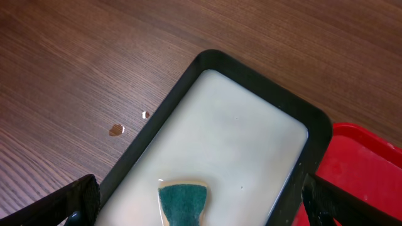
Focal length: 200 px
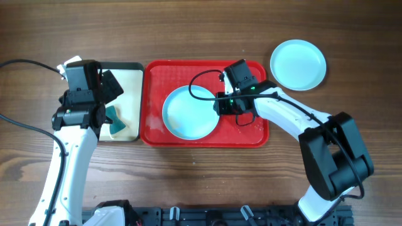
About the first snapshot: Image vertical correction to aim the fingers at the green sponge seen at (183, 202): Down
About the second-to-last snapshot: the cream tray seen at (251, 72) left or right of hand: Right
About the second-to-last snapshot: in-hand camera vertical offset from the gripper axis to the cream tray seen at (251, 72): Up by 0.006m
